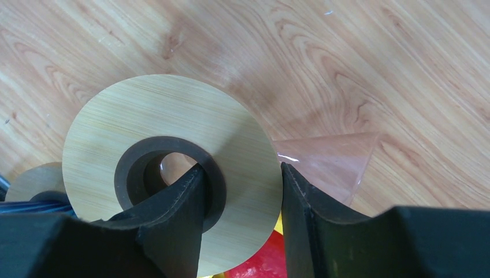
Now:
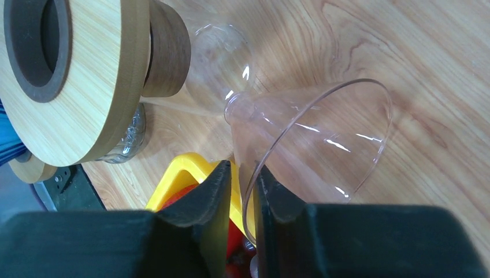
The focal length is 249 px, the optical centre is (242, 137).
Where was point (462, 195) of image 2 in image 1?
[427, 191]
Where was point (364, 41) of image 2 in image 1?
[366, 102]
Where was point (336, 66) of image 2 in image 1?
[348, 118]
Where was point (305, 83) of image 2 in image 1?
[326, 131]
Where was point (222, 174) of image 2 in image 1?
on the gripper
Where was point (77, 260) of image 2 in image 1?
on the gripper
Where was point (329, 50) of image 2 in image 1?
[342, 107]
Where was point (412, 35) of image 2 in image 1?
[397, 99]
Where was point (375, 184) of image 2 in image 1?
[378, 194]
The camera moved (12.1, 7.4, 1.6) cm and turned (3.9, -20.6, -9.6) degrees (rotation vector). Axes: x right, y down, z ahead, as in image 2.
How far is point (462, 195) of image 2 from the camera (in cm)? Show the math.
Same point in image 1: (427, 191)
Lens distortion: small
Without the rotation = (427, 191) rotated by (-3.9, 20.6, 9.6) degrees = (615, 296)
Disparity in x = 615 - 462 = 153 px
Pixels from centre = 615 - 242 = 373 px
Depth = (focal length * move right - pixels from centre * move ahead) / disparity = (249 * 12.1 - 373 * 1.6) / 153 = (3012.9 - 596.8) / 153 = 2416.1 / 153 = 15.8 cm
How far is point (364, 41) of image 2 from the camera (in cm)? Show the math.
Same point in image 1: (366, 102)
Lens distortion: small
Without the rotation = (366, 102) rotated by (-3.9, 20.6, 9.6) degrees = (513, 148)
Disparity in x = 513 - 364 = 149 px
Pixels from centre = 513 - 242 = 271 px
Depth = (focal length * move right - pixels from centre * move ahead) / disparity = (249 * 12.1 - 271 * 1.6) / 149 = (3012.9 - 433.6) / 149 = 2579.3 / 149 = 17.3 cm
